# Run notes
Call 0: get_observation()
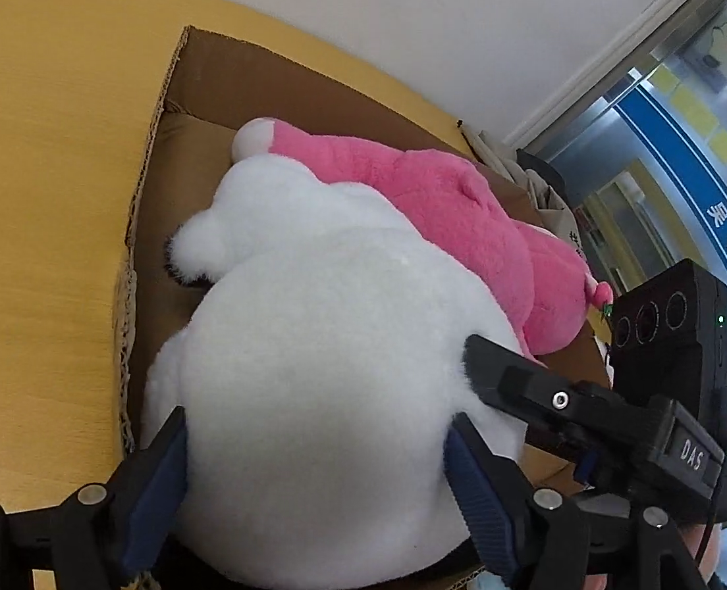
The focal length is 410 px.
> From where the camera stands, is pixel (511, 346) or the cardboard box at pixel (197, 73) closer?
Pixel (511, 346).
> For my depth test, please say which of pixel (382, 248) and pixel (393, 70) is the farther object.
Pixel (393, 70).
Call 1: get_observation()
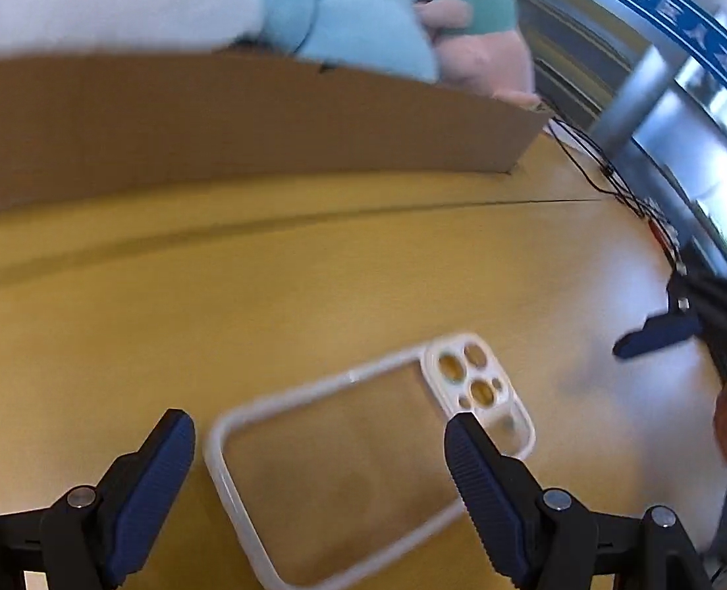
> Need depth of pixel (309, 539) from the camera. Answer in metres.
0.145 metres.
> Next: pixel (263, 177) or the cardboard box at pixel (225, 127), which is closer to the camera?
The cardboard box at pixel (225, 127).
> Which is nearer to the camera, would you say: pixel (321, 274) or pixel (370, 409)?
Pixel (370, 409).
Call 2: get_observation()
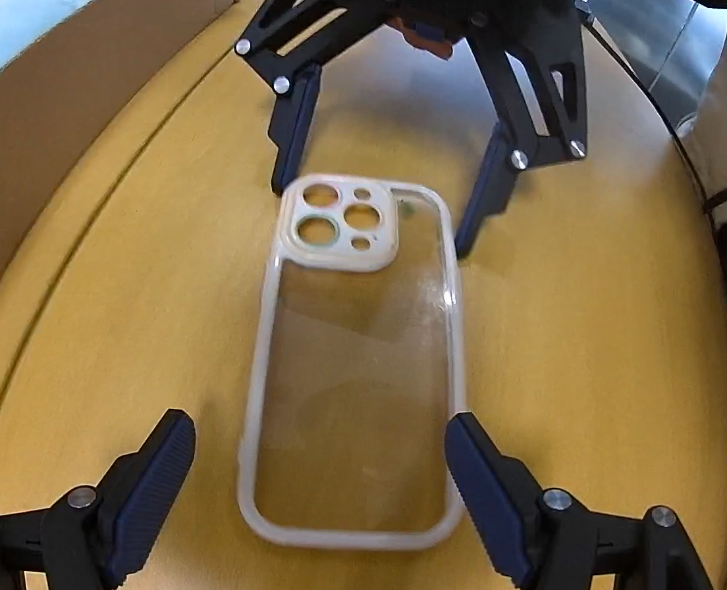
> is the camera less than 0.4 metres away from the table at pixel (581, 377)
Yep.
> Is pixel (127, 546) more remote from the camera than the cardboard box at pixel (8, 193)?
Nope.
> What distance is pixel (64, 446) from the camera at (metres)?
0.130 metres.
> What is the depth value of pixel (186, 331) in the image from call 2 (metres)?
0.163 metres.
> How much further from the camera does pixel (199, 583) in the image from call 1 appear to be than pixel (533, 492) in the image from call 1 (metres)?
0.040 metres.
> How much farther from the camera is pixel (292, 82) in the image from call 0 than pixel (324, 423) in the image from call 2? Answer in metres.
0.136 metres.
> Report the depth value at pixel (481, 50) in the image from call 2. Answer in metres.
0.148 metres.
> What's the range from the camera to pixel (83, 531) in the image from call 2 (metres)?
0.054 metres.
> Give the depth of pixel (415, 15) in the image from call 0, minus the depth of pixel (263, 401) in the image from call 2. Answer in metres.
0.482 metres.
